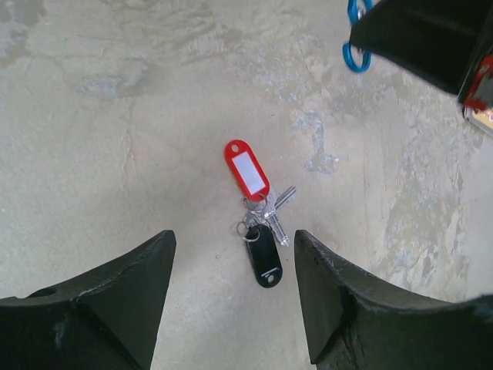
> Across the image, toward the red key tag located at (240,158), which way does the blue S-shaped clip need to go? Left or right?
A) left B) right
A) left
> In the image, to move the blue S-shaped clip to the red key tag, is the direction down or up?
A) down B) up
A) down
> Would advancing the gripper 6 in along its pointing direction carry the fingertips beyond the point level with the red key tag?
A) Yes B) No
A) Yes
